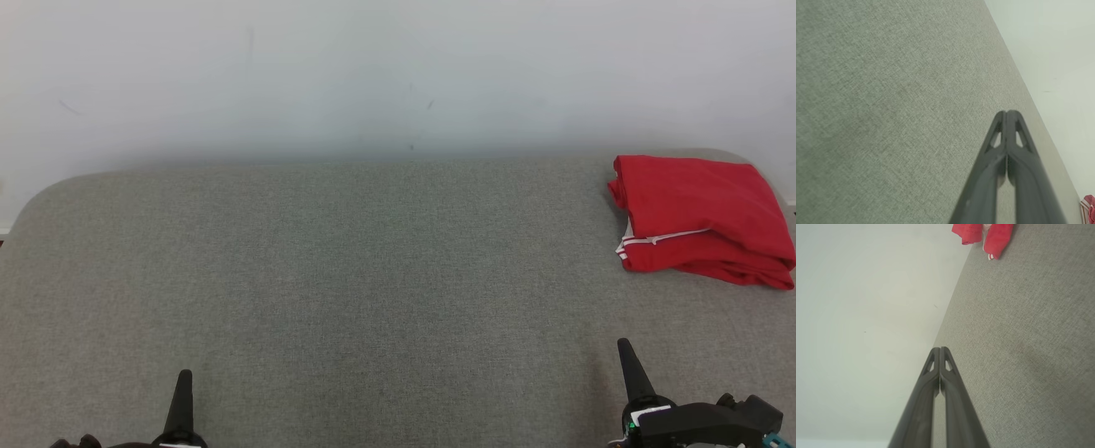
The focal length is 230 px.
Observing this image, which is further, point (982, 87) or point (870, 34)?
point (982, 87)

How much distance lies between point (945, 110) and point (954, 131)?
24 millimetres

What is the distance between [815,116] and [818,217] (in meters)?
0.058

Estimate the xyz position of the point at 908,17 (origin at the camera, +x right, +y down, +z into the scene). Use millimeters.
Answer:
(-36, -97, 249)

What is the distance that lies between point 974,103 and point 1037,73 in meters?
0.381

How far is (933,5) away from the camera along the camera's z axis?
0.293m

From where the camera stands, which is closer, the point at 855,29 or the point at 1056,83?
the point at 855,29

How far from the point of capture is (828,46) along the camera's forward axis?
0.574ft

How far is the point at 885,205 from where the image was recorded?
0.569 feet

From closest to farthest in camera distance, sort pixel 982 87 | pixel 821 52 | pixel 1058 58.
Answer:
pixel 821 52 < pixel 982 87 < pixel 1058 58

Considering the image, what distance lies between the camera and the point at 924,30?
26.4 cm

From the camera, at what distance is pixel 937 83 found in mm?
255

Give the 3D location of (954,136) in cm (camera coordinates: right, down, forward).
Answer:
(1.1, 2.7, 24.9)

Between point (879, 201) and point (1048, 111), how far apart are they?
59.8 centimetres

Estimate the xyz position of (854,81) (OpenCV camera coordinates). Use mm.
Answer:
(-62, -22, 181)

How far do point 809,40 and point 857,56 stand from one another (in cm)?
3.1

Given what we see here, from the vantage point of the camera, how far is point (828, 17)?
181mm

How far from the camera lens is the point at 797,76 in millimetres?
157

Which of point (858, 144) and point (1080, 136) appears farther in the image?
point (1080, 136)

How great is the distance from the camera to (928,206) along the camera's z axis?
19.8 centimetres

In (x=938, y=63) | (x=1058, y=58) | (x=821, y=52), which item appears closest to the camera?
(x=821, y=52)

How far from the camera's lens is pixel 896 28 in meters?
0.231

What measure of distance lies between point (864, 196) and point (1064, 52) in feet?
1.863
